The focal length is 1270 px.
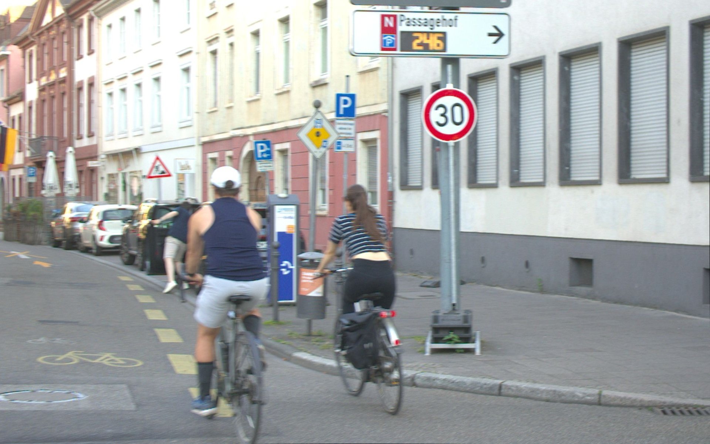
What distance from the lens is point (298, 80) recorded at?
35022mm

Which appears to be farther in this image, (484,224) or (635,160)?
(484,224)

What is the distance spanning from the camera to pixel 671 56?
17153mm

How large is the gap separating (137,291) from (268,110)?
49.8 ft

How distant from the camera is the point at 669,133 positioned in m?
17.2

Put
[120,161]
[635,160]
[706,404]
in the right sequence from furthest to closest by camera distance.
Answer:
[120,161], [635,160], [706,404]

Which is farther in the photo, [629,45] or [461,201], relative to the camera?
[461,201]

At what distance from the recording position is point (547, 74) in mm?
20872

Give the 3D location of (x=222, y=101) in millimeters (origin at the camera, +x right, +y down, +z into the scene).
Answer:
(-4392, -3898, 42844)

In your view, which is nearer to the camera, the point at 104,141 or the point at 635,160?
the point at 635,160

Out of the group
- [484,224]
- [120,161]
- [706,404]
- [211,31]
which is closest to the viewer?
[706,404]

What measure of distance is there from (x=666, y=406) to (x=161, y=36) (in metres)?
41.9

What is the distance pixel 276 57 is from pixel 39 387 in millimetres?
26809

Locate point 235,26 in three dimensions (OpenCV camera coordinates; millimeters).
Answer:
(-3813, -6180, 41280)

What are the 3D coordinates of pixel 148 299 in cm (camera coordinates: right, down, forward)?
(-335, 134, 2076)

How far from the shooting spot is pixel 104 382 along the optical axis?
10.4m

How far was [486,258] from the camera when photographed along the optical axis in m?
22.9

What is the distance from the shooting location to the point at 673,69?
17.1 metres

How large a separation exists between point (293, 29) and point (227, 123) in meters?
8.03

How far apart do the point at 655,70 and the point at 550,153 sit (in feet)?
11.1

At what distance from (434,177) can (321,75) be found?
7642 millimetres

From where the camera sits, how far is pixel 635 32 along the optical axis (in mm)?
17763

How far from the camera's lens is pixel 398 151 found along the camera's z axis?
2749cm
